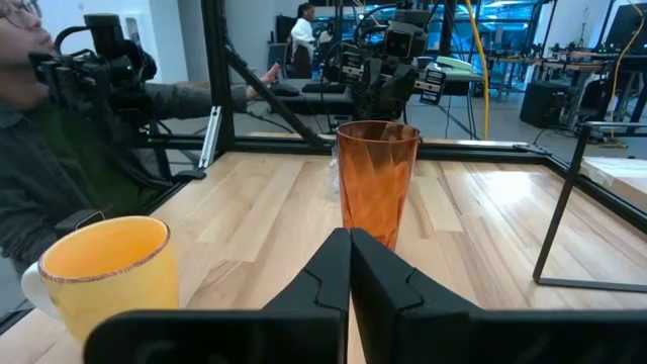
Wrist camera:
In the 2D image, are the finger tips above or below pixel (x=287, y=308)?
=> above
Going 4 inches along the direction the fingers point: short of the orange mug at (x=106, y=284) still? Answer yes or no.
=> no
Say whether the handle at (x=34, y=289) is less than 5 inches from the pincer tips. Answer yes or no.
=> no
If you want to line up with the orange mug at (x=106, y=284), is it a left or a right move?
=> left
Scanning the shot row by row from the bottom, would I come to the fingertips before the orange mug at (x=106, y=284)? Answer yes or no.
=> no
